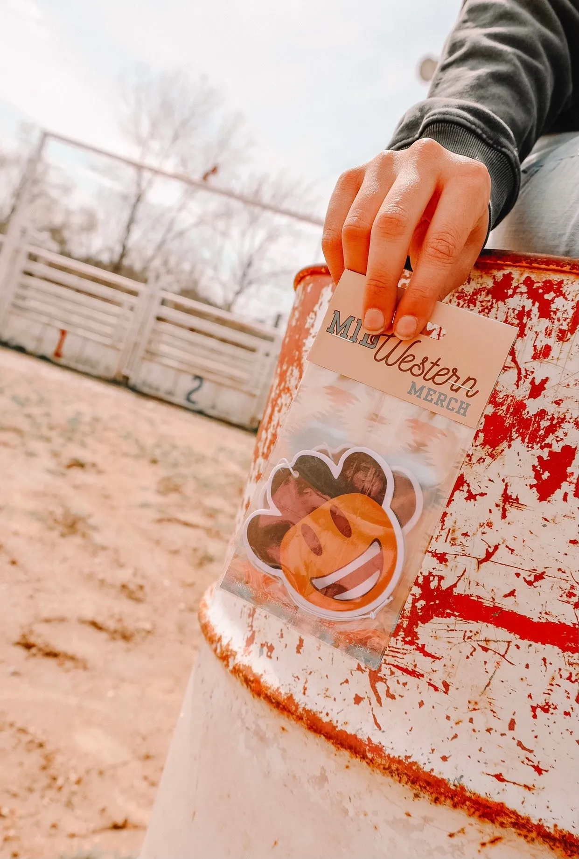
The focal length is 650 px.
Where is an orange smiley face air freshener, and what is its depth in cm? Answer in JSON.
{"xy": [334, 530], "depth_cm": 32.2}
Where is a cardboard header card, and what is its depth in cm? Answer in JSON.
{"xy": [419, 360], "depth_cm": 31.0}
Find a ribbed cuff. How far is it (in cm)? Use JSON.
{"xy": [478, 153], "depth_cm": 36.0}
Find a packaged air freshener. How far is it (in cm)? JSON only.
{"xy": [364, 471], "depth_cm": 31.7}
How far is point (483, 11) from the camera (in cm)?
42.9
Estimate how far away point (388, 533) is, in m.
0.316
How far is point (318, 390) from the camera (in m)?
0.328
